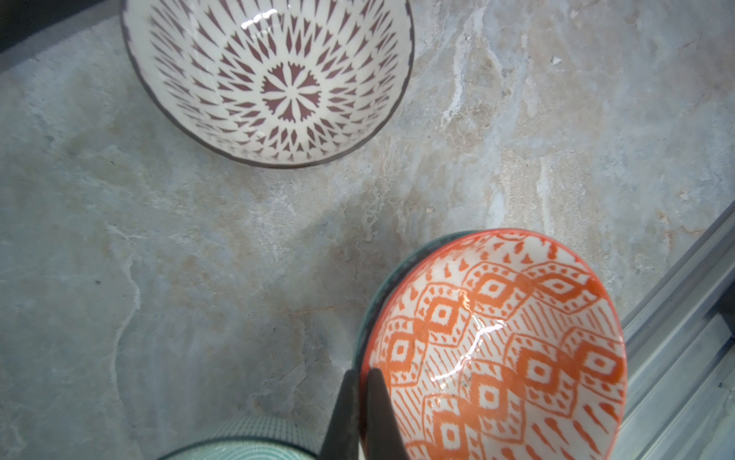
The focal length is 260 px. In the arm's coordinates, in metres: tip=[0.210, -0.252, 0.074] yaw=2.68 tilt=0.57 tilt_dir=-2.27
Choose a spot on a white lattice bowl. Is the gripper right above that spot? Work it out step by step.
White lattice bowl: pixel (279, 79)
Where the gripper would land: (343, 333)
Error right in the picture ~ -0.039 m
Error up in the picture ~ 0.139 m
Picture right, in the arm's axes = (cos(yaw), sin(yaw)) = (cos(2.68), sin(2.68)) = (-0.895, 0.445)
Picture up, in the arm's axes = (-sin(yaw), cos(yaw)) = (-0.445, -0.895)
Move = error right * picture right + error up * picture up = -0.039 * (-0.895, 0.445) + 0.139 * (-0.445, -0.895) = (-0.027, -0.142) m
Target = tip + move = (0.210, -0.252) + (-0.027, -0.142) = (0.183, -0.394) m
Length of the move = sqrt((-0.027)**2 + (-0.142)**2) = 0.145 m
Lined up (within 0.02 m)? 0.145 >= 0.02, so no
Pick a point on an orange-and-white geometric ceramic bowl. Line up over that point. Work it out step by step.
Orange-and-white geometric ceramic bowl: pixel (494, 344)
Where the gripper would land: (343, 333)
Error right in the picture ~ 0.085 m
Error up in the picture ~ -0.002 m
Picture right, in the arm's axes = (cos(yaw), sin(yaw)) = (cos(2.68), sin(2.68)) = (-0.895, 0.445)
Picture up, in the arm's axes = (-sin(yaw), cos(yaw)) = (-0.445, -0.895)
Move = error right * picture right + error up * picture up = 0.085 * (-0.895, 0.445) + (-0.002) * (-0.445, -0.895) = (-0.075, 0.040) m
Target = tip + move = (0.210, -0.252) + (-0.075, 0.040) = (0.135, -0.212) m
Length of the move = sqrt((-0.075)**2 + 0.040**2) = 0.085 m
Lined up before moving (within 0.02 m)? 0.085 >= 0.02, so no
